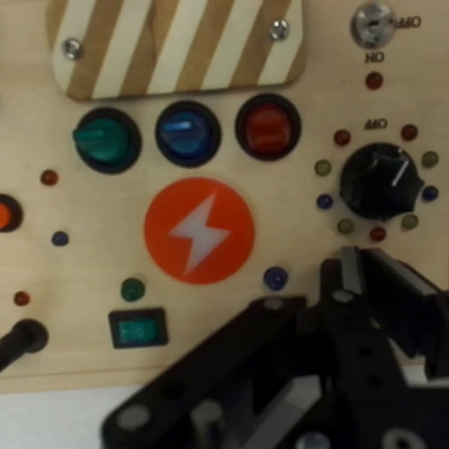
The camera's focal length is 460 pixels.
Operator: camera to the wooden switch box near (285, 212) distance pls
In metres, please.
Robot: 0.163 metres.
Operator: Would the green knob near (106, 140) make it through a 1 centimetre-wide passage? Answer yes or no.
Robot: No.
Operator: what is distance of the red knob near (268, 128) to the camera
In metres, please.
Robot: 0.154 metres.
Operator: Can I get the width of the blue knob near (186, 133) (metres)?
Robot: 0.022 metres.
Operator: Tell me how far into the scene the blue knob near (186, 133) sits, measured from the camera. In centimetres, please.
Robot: 15.4 centimetres.
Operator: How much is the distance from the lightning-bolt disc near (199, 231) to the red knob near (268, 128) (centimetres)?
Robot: 4.4 centimetres.
